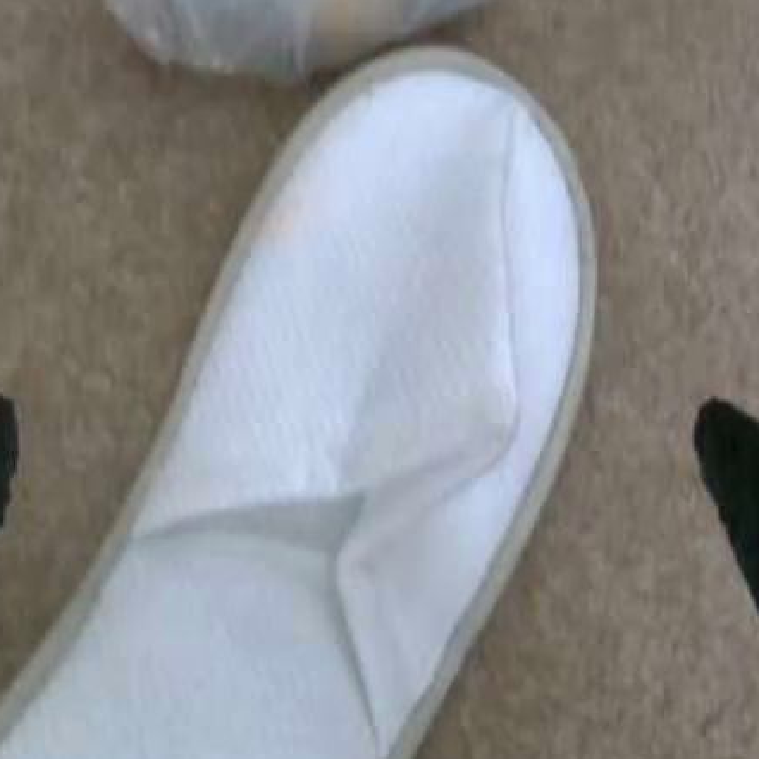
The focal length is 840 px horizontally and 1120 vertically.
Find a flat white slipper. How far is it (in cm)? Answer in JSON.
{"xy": [326, 539], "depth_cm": 22.2}
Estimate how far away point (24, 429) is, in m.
0.246
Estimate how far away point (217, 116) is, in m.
0.294
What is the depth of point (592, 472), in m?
0.267
